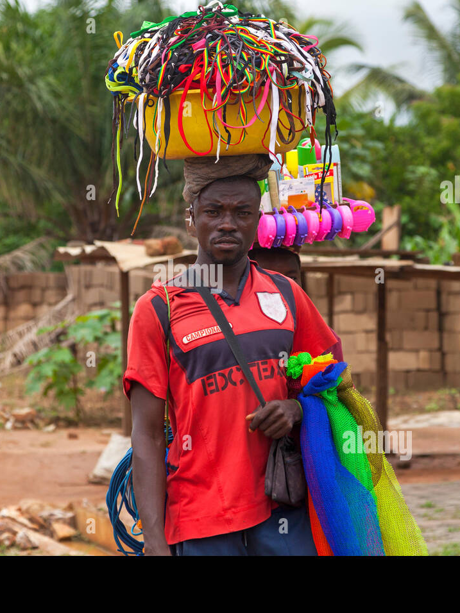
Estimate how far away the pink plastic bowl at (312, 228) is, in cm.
286.5
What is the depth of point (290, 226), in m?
2.83
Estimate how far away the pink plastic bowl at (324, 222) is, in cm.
293.4
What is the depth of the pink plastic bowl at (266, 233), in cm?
280.1
